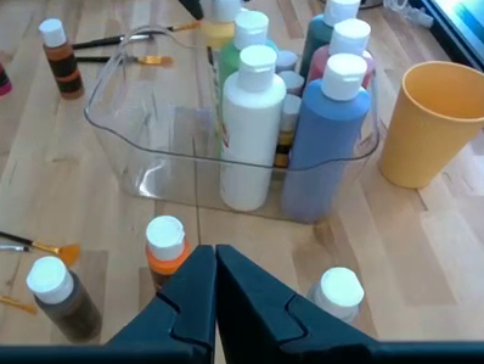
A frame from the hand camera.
[request] Does the left half of the photo contain more or less of the white cap at (x=49, y=279) than the right half?
(A) more (B) less
[reply] (A)
[request] If the orange cup were used as a stand-in for the size of the white cap at (x=49, y=279), would that underestimate or overestimate the size of the white cap at (x=49, y=279)?
(A) overestimate (B) underestimate
[reply] (A)
[request] After rotating the picture half a turn, is the orange cup on the left or right of the blue bottle at (x=336, y=98)?
(A) left (B) right
[reply] (A)
[request] With x growing to the right, is centre_x minus the orange cup's x less than zero?
(A) no (B) yes
[reply] (B)
[request] Moving from the white bottle at (x=254, y=89) to the white cap at (x=49, y=279), does the horizontal pixel coordinate increase?
(A) yes (B) no
[reply] (B)
[request] For a close-range photo scan at the same distance, which of the orange cup or the white cap at (x=49, y=279) would take more shots to cover completely?
(A) the orange cup (B) the white cap
[reply] (A)
